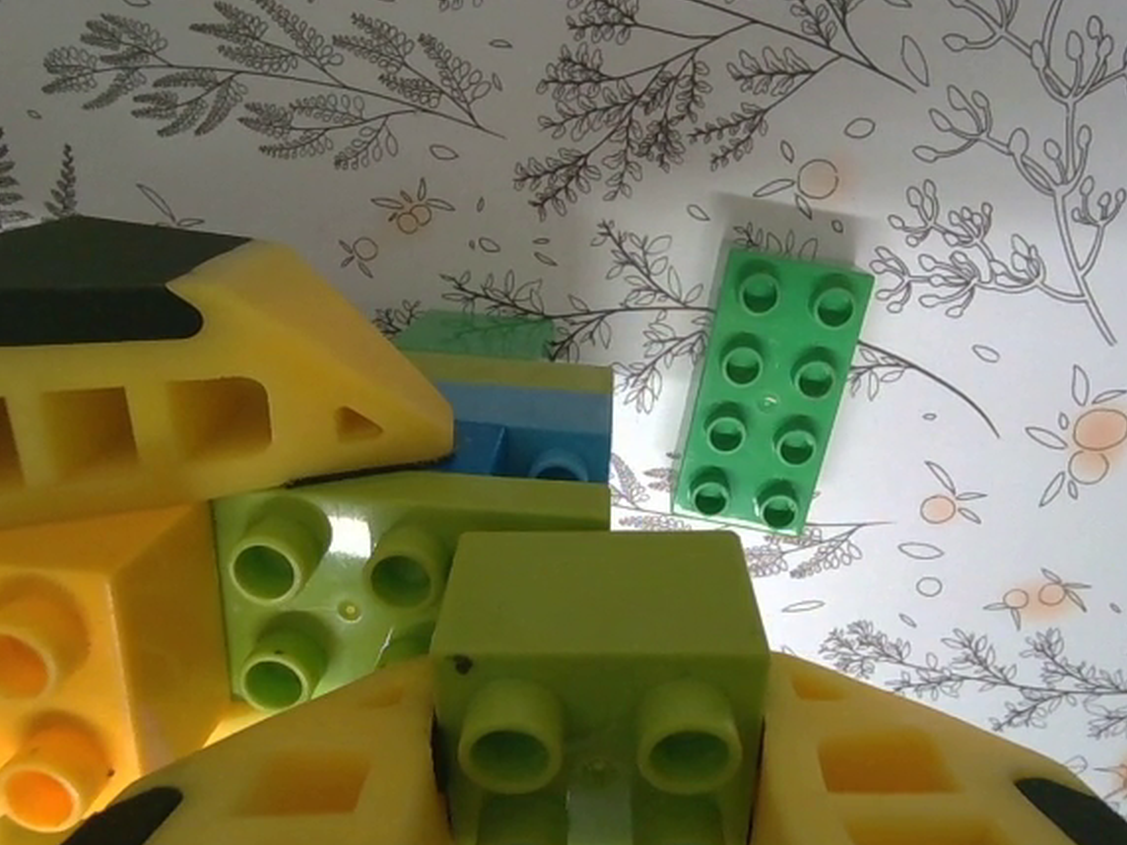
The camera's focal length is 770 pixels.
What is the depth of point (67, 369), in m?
0.08
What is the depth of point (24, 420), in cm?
7.8
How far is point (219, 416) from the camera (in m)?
0.09
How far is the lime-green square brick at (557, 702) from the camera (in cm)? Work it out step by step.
Actual span ≈ 3.1 cm
Edges: (437, 704), (764, 700)
Apparent span = √((764 − 437)² + (704 − 700)²) = 327 px
Depth = focal length × actual span / apparent span = 770 × 3.1 / 327 = 7.3 cm
